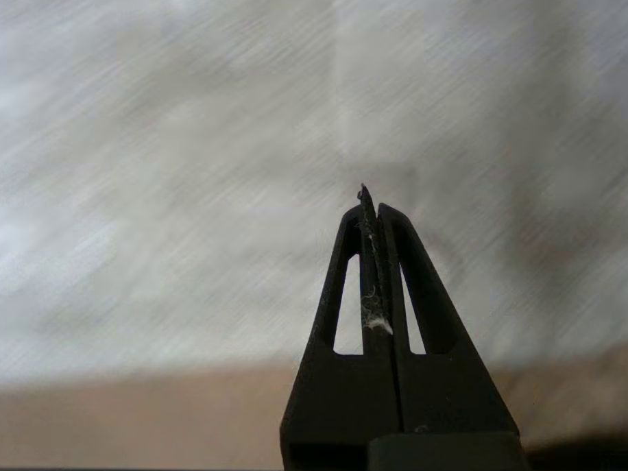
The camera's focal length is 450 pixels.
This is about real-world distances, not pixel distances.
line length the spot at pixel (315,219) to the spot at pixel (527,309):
0.14 meters.
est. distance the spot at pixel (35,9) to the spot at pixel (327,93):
0.11 meters.
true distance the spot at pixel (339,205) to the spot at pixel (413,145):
0.05 meters.
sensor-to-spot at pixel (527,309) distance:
0.25 meters.
